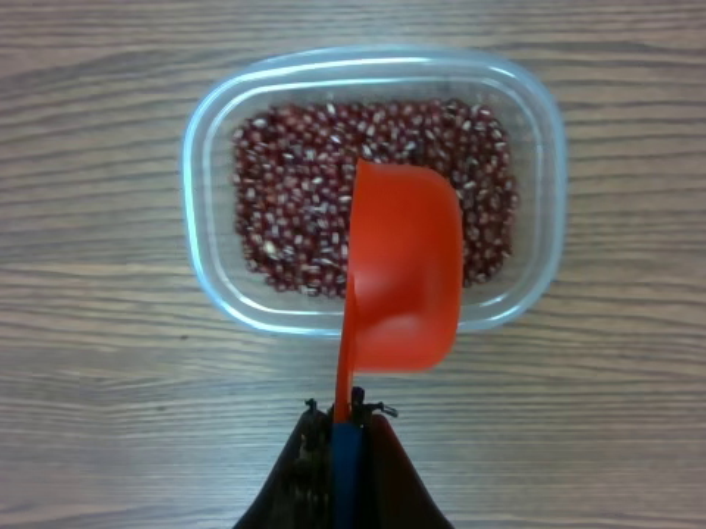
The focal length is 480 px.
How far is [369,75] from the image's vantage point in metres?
0.19

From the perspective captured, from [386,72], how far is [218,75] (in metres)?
0.11

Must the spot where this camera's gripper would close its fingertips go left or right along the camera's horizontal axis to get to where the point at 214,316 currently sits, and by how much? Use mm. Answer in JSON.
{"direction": "left", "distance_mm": 84}

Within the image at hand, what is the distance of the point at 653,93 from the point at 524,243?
0.413 feet

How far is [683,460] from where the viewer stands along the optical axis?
0.957ft

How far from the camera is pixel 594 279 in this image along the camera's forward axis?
273mm

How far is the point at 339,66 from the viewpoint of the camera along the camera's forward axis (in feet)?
0.62

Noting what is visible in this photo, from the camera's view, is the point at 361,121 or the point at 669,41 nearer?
the point at 361,121

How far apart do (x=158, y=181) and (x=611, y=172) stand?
0.835ft

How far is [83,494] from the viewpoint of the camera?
12.45 inches

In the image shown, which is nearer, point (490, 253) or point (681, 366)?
point (490, 253)

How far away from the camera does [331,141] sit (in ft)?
0.75

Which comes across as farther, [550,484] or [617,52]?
[550,484]

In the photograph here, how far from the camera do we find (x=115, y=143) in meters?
0.27

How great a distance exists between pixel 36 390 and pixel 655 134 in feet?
1.30

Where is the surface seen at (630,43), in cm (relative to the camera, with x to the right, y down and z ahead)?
(14.6, -11.7, 24.8)

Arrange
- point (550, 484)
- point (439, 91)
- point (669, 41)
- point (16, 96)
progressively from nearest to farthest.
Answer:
point (439, 91) → point (669, 41) → point (16, 96) → point (550, 484)

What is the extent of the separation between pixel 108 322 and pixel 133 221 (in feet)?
0.21

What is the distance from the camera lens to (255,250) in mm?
235

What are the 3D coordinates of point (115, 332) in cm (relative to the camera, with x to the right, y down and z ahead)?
(-14.5, 4.2, 29.3)

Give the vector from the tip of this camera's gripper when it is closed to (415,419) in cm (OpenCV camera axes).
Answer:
(3.8, 6.1, 20.0)

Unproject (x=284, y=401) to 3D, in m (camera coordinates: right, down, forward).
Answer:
(-0.042, 0.085, 0.296)

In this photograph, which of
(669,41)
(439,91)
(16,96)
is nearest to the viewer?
(439,91)

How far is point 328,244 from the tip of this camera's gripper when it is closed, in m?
0.14

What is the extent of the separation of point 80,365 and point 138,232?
9.5 centimetres

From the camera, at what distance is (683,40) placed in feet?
0.81

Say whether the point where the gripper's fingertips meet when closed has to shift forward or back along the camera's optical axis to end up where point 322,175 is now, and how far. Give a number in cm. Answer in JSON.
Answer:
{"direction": "forward", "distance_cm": 13.3}
